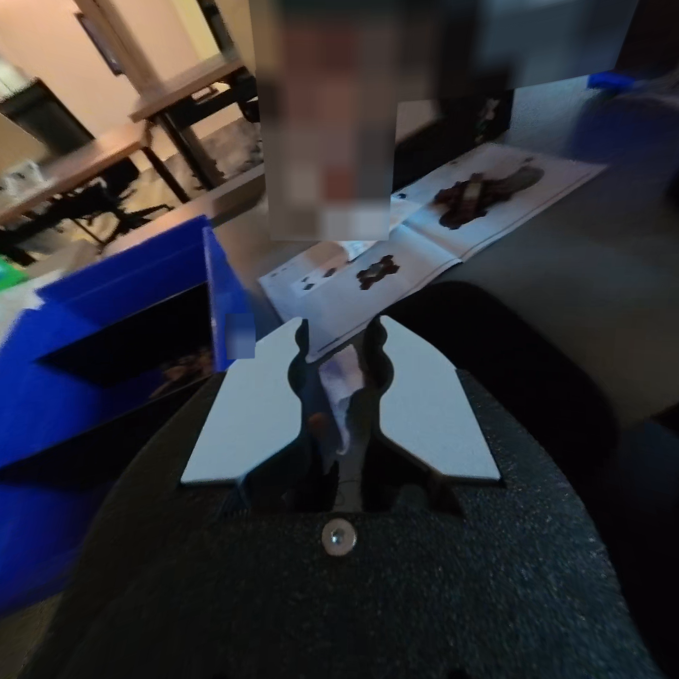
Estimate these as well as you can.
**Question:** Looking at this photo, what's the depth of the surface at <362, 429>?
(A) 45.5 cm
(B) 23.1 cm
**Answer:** B

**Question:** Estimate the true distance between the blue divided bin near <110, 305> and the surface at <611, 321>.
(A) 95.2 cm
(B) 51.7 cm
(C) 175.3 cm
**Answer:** B

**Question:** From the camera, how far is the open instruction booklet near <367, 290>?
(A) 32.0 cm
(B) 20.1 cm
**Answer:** A

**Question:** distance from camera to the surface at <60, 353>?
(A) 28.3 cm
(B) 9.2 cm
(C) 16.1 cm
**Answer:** A

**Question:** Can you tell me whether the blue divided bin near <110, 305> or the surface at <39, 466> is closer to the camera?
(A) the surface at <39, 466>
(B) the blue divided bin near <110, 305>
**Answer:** A

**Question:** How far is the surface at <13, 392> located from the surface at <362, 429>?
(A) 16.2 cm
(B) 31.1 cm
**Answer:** B

